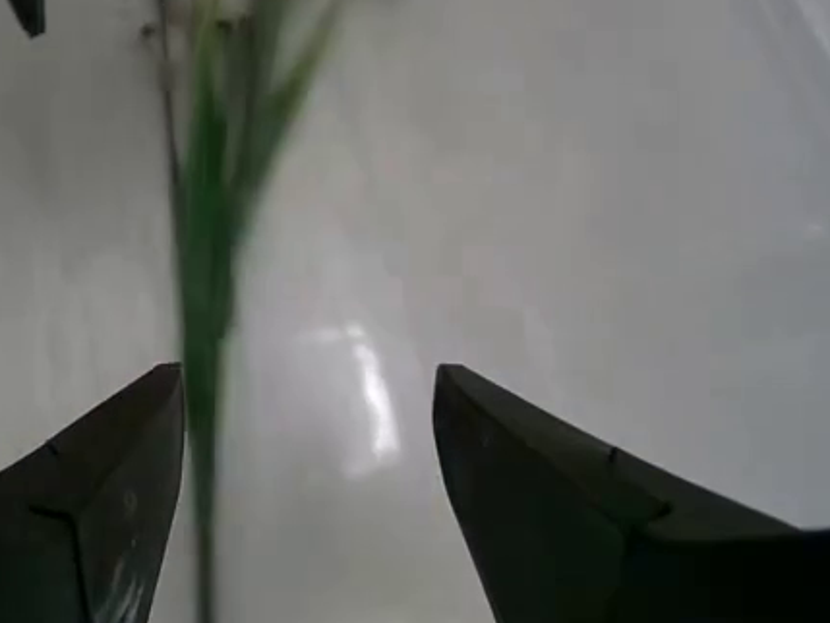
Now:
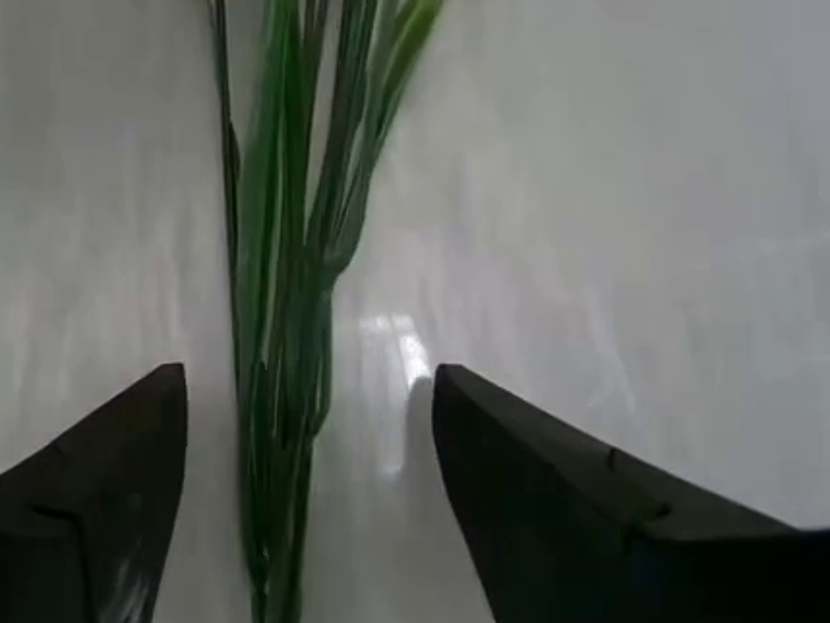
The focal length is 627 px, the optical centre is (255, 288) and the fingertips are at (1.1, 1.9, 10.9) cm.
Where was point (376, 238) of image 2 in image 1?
[289, 254]
